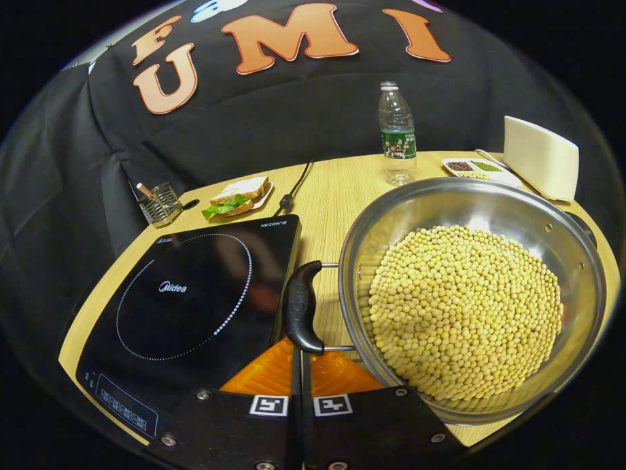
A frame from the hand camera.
- the point at (308, 392) depth estimate (millimeters): 76
- distance camera to the point at (441, 334) (millimeters): 137
- farther from lens, the point at (226, 152) or the point at (445, 220): point at (226, 152)
- nearest to cam (the point at (204, 377)|the point at (327, 193)): point at (204, 377)
- measured depth of the point at (369, 144) (millimeters): 583
- est. distance the point at (308, 392) to the point at (369, 144) (millimeters): 660
- spatial distance the point at (226, 152) to the point at (204, 377) (millimeters): 694
